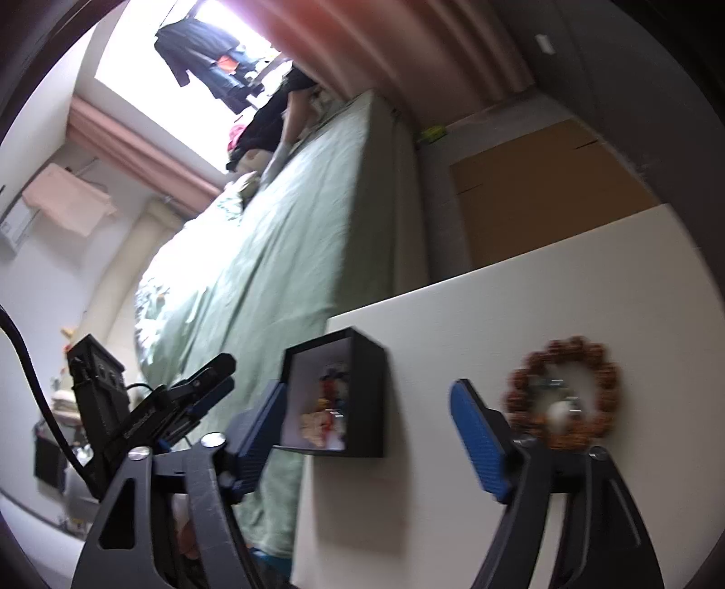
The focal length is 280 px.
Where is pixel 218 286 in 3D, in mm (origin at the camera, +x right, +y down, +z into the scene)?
(-564, -99, 962)

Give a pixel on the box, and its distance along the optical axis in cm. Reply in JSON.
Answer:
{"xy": [367, 399], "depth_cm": 23.5}

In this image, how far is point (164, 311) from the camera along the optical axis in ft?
2.82

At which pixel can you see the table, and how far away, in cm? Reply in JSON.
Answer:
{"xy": [499, 317], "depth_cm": 22.4}

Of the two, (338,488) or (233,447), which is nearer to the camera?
(233,447)

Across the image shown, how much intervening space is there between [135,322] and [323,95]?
4.892ft

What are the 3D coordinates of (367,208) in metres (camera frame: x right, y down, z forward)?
(0.003, -0.229, 0.593)

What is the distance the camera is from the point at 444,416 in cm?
21.6

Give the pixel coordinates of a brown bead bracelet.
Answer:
[567,399]

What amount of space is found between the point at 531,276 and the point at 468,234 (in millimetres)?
724

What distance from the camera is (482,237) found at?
2.725 ft

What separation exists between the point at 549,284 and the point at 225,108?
2.43m

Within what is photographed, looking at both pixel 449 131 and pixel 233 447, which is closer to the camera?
pixel 233 447

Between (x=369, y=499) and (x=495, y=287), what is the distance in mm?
228

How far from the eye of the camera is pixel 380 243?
58.7 centimetres

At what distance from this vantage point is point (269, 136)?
1452mm

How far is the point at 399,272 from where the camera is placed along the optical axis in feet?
2.01

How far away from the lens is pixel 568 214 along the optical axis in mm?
640

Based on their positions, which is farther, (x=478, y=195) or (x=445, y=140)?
(x=445, y=140)

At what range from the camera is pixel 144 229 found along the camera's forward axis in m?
1.75
